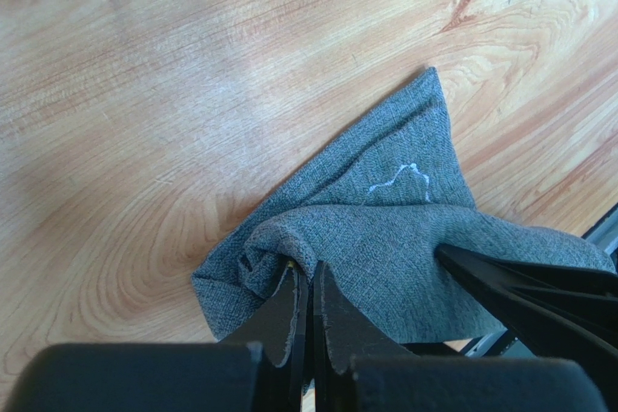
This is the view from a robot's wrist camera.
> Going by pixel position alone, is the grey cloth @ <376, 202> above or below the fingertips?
The grey cloth @ <376, 202> appears above the fingertips in the picture.
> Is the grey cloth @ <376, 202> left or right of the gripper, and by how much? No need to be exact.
3 cm right or so.
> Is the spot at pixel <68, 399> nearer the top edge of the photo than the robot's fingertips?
No.
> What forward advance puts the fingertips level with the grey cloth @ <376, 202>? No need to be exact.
Around 4 cm to go.
